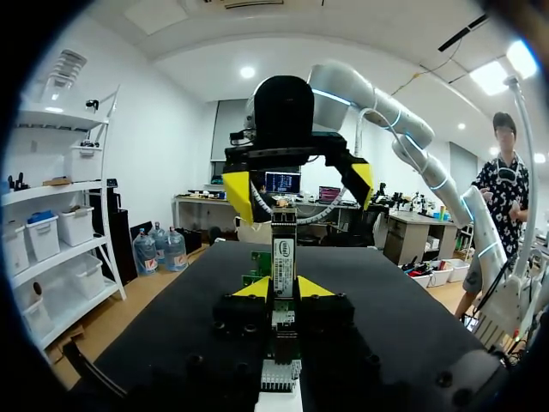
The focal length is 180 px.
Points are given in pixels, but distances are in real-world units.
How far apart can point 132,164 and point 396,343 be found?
253.4 centimetres

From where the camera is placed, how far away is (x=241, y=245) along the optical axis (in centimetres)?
70.9

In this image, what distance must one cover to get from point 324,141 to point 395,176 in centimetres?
334.4

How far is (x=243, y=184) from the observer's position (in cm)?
12.7

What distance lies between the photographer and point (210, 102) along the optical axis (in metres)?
3.011

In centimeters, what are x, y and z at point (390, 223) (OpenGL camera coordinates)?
(131.1, -16.6, -191.5)

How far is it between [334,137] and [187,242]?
246.6cm

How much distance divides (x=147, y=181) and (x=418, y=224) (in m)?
3.346

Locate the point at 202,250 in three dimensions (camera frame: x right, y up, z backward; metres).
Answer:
(-1.187, -0.591, -2.420)

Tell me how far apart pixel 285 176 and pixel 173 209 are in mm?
1911

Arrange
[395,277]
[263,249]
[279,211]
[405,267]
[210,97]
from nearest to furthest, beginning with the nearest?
[279,211]
[395,277]
[263,249]
[405,267]
[210,97]

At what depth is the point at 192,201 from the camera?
2.454m

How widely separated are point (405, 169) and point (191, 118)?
3.996 meters

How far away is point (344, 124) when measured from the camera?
2894 millimetres

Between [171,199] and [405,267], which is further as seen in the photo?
[171,199]

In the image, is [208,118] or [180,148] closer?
[180,148]

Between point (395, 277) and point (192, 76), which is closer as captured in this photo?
point (395, 277)

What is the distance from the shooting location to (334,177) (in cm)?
300.4

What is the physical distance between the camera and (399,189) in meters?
2.815

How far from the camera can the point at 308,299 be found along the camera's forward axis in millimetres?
87

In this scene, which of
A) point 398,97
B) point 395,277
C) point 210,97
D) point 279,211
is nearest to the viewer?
point 279,211

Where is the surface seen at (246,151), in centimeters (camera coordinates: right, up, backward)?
(-3.9, 6.2, -18.3)

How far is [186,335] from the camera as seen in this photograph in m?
0.221
